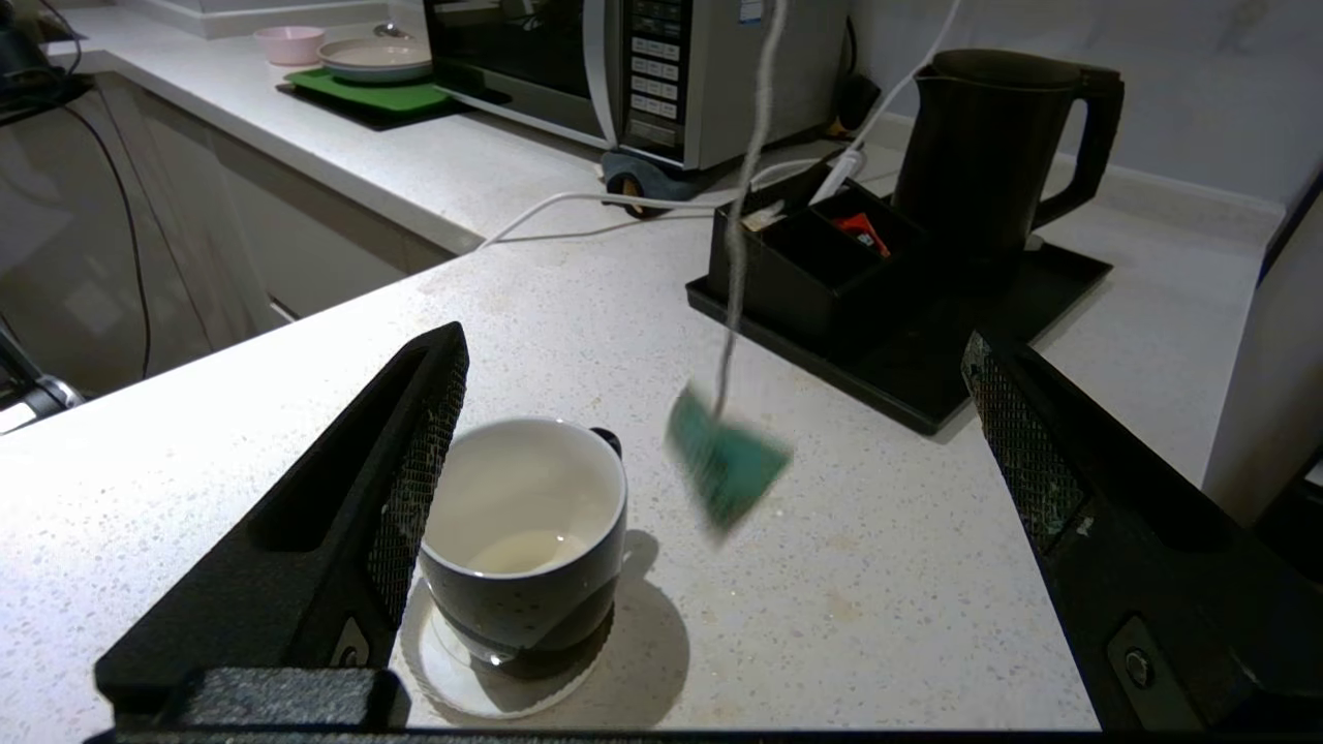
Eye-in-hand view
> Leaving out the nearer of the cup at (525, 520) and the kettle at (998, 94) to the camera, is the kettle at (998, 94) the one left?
yes
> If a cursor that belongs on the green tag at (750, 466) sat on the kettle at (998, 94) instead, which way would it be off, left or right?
right
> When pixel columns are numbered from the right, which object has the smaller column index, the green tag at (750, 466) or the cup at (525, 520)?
the green tag
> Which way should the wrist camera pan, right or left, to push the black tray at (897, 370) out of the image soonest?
left
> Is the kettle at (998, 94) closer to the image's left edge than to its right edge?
no
